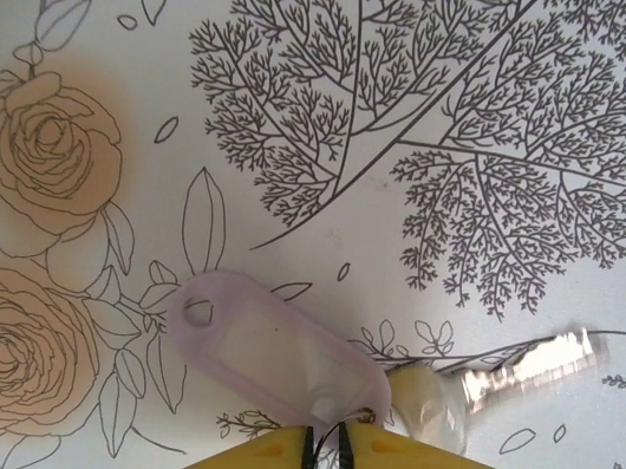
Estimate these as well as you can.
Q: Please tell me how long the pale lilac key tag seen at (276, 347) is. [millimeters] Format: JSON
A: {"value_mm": 45}
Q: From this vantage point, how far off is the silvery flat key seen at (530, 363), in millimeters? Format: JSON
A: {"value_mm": 95}
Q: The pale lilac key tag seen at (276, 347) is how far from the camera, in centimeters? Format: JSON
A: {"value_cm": 9.4}
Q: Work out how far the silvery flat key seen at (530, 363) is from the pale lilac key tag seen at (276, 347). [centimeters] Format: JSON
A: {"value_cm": 5.3}
